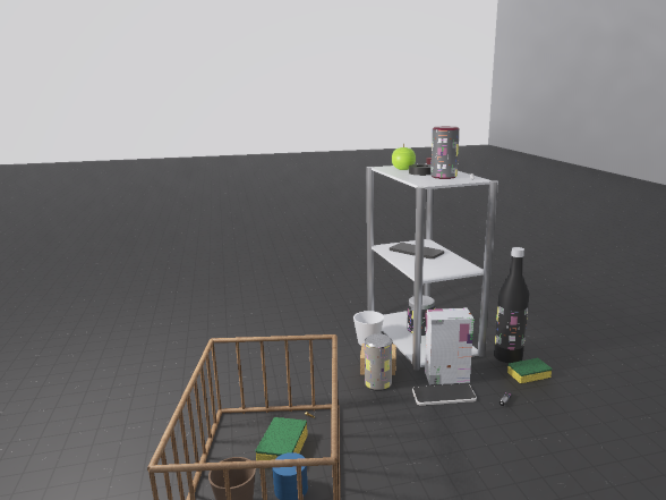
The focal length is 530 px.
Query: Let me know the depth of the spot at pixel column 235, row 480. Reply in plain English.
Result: Its depth is about 3.1 ft.
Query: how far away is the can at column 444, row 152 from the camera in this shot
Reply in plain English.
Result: It's 4.2 ft away.
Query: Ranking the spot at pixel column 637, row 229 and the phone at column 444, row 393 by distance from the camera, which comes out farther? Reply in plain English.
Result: The spot at pixel column 637, row 229 is deeper.
